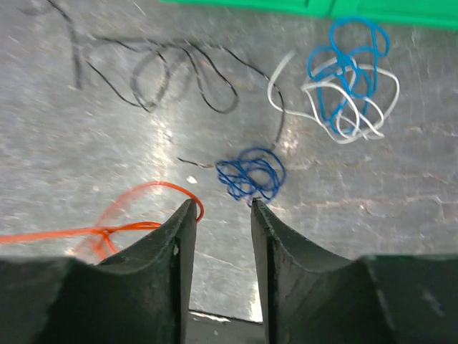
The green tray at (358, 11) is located 15.3cm from the end effector's fingertips.
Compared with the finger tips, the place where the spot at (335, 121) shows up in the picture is higher.
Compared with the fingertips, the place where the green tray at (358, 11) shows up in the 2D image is higher.
